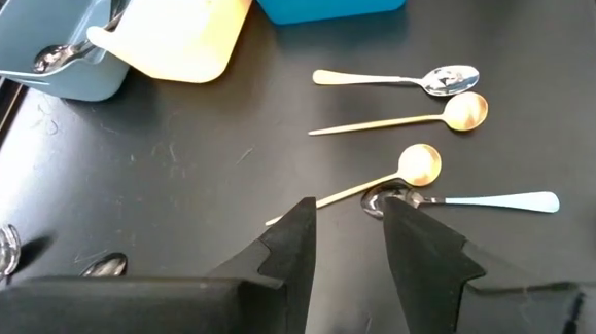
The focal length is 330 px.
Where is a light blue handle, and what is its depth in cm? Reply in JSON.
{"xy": [542, 201], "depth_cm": 28.5}
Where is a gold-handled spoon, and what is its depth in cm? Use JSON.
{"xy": [419, 165], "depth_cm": 30.4}
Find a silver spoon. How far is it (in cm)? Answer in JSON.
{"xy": [449, 80], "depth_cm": 33.1}
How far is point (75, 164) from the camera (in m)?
0.395
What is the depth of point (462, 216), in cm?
29.7
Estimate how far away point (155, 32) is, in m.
0.419
